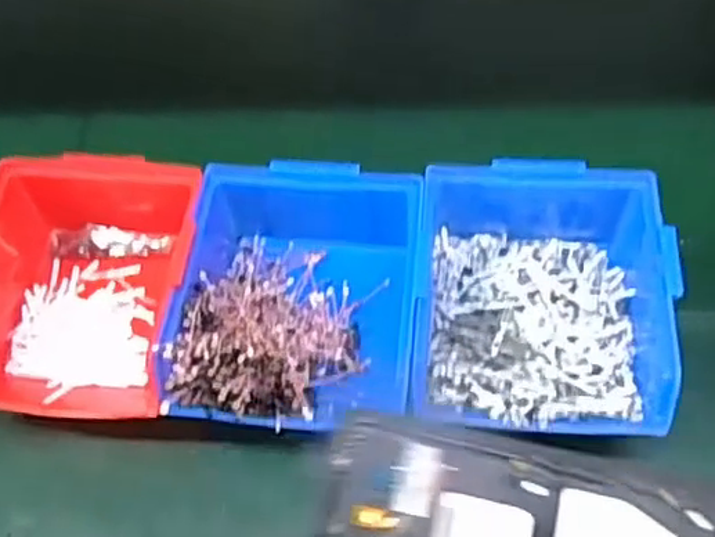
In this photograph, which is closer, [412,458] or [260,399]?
[412,458]

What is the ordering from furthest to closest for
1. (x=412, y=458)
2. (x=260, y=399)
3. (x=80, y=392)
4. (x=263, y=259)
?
1. (x=263, y=259)
2. (x=80, y=392)
3. (x=260, y=399)
4. (x=412, y=458)

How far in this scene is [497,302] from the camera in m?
0.444

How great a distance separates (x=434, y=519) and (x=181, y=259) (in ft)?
0.703

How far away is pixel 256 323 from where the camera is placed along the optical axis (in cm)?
42.8

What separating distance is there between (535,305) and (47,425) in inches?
10.71

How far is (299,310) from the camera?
18.09 inches

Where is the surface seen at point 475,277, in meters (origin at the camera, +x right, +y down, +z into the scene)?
(0.064, 0.005, 0.452)

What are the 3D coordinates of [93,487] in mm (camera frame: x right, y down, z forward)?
(-139, 115, 434)

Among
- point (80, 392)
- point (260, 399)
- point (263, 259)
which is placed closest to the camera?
point (260, 399)

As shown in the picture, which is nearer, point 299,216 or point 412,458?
point 412,458

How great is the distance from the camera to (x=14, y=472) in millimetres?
437

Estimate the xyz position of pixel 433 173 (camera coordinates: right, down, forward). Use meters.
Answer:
(0.041, -0.051, 0.441)

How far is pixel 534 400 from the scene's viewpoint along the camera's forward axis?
0.409 meters

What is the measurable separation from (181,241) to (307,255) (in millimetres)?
86

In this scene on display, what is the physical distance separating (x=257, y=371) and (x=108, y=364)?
0.103 m

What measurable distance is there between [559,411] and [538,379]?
19mm

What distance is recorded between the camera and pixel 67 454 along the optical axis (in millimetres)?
442

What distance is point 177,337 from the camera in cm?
40.7

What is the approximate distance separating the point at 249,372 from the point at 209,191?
0.347 ft

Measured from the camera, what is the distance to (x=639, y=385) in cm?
42.1

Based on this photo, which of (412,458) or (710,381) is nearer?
(412,458)

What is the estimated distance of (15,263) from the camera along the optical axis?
493mm
